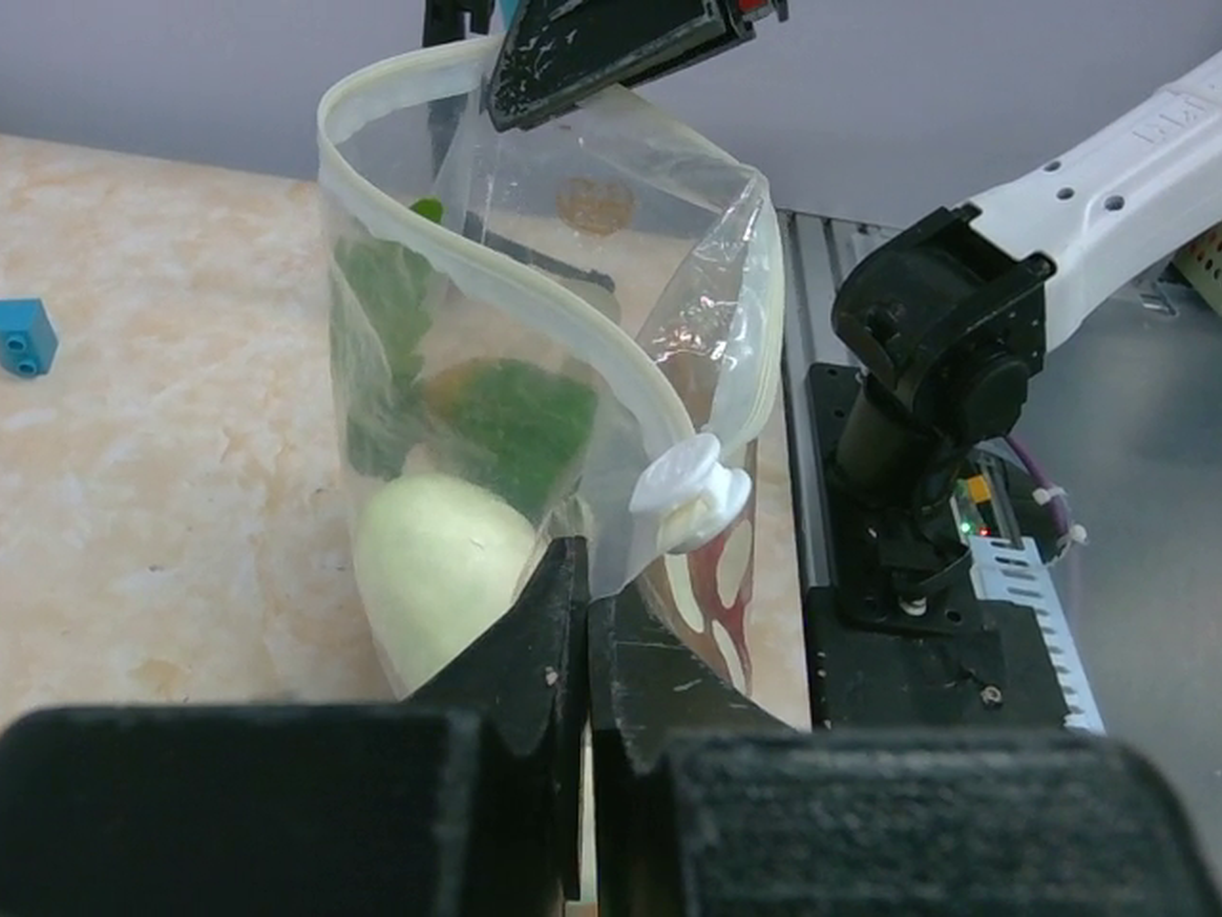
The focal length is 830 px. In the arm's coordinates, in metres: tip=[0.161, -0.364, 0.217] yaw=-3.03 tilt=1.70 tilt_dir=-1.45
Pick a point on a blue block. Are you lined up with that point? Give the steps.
Blue block: at (21, 339)
Spot straight below the gripper: below the image
Gap right in the image ~ -0.292 m
Gap up in the image ~ 0.270 m
Image right, in the arm's axes = (cos(yaw), sin(yaw)) = (cos(-3.03), sin(-3.03)) = (-0.994, -0.111)
Image up, in the arm's axes = (-sin(yaw), cos(yaw)) = (0.111, -0.994)
Move = gap right * image right + gap up * image up = -0.292 * (-0.994, -0.111) + 0.270 * (0.111, -0.994) = (0.320, -0.236) m
New position = tip + move = (0.161, -0.364) + (0.320, -0.236) = (0.481, -0.600) m
Distance to move = sqrt(0.320**2 + (-0.236)**2) = 0.398 m
Lined up (within 0.02 m)? 0.398 >= 0.02, so no
